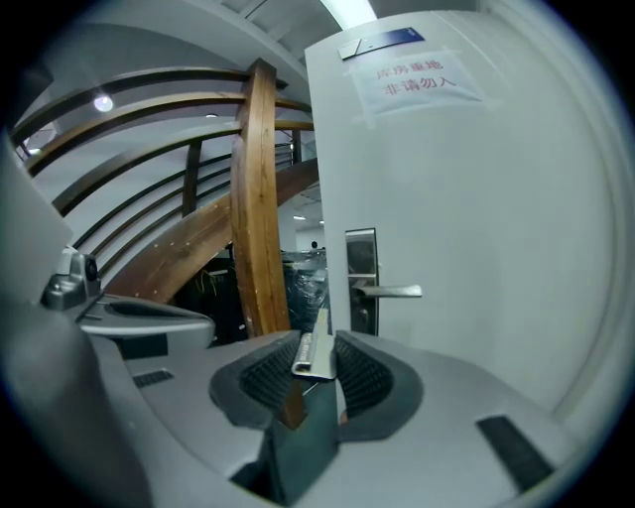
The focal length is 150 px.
Locate a handle and estimate the distance from the camera (meters).
394,291, 0.248 m
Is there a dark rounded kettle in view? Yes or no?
no
